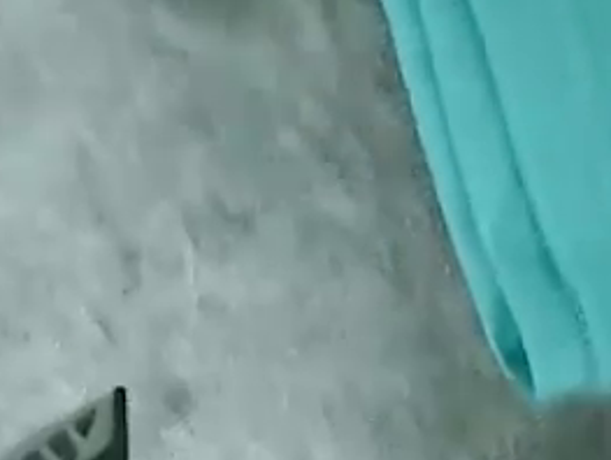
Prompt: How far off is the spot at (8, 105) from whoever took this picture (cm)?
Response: Depth: 17.6 centimetres.

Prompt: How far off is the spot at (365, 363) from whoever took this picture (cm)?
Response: Depth: 20.1 centimetres.

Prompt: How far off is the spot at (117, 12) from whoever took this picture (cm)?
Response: Depth: 17.1 centimetres.

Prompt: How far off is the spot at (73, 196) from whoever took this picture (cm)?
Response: Depth: 18.3 centimetres.

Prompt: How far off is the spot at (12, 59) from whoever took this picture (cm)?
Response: Depth: 17.3 centimetres.

